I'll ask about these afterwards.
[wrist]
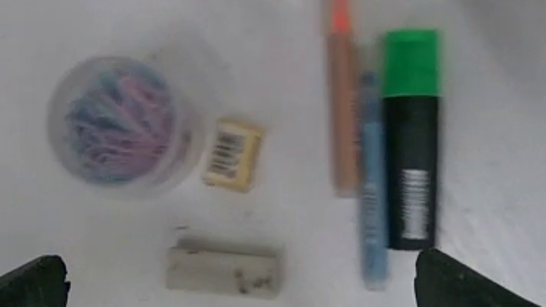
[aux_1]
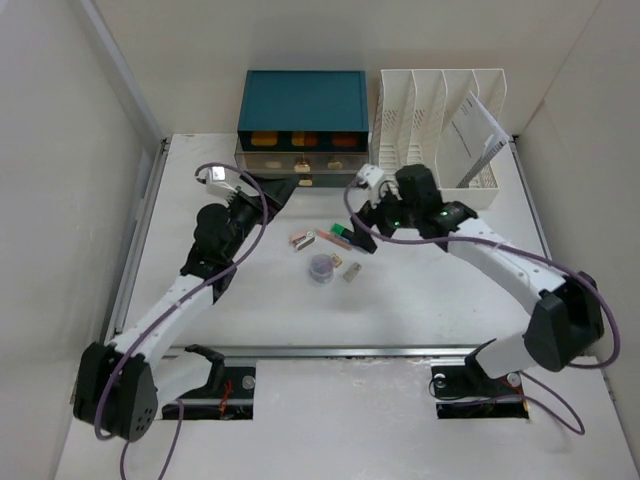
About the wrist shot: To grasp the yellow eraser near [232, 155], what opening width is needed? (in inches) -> 0.9 in
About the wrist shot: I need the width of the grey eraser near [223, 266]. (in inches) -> 1.0 in
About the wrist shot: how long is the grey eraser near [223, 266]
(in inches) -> 2.2 in
